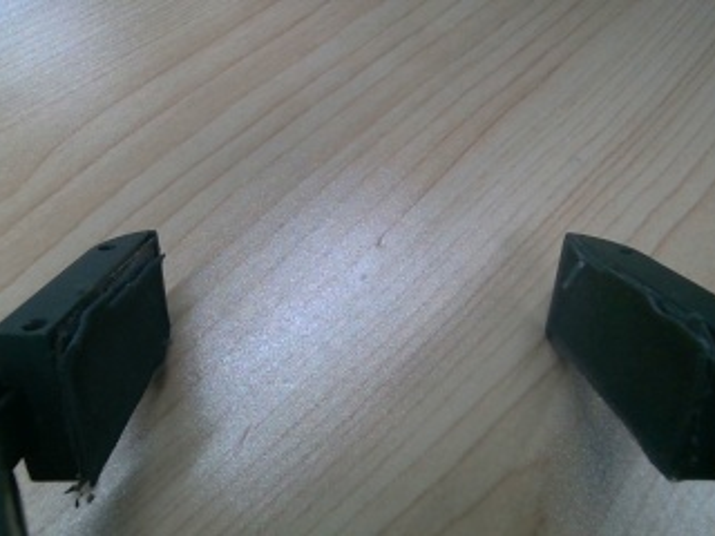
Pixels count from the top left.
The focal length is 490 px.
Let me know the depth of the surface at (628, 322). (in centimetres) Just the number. 6.9
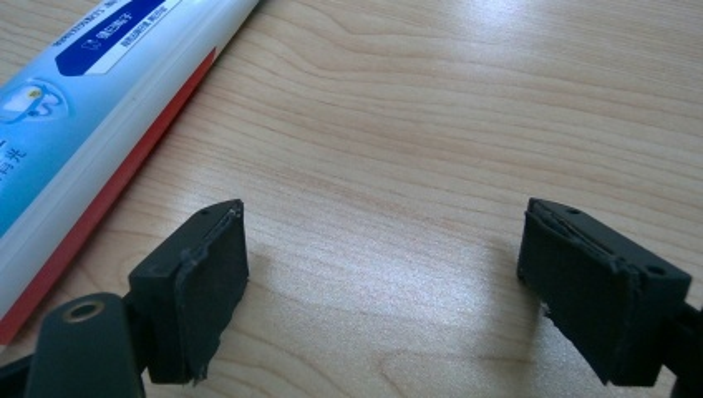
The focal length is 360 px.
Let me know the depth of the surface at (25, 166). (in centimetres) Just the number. 8.7
